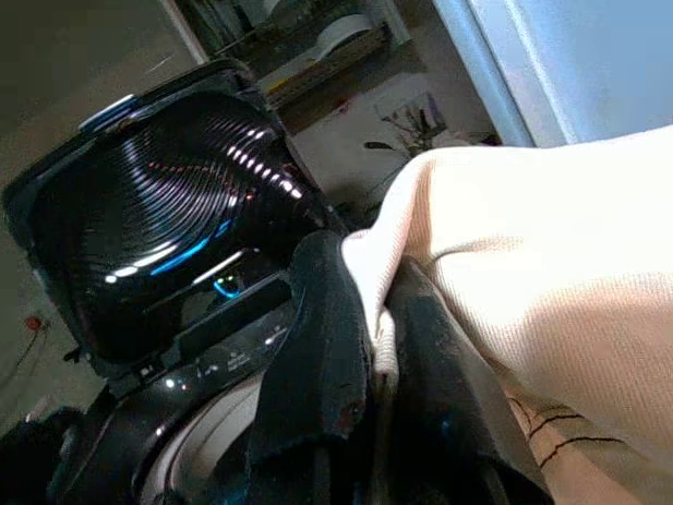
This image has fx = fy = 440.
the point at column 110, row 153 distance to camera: 0.791 meters
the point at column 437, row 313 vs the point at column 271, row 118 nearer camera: The point at column 437, row 313
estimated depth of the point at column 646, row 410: 0.064 meters
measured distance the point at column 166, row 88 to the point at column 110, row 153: 0.154 meters
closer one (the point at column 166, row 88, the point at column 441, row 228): The point at column 441, row 228
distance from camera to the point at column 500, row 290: 0.079 meters
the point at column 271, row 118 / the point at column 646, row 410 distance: 0.789 meters
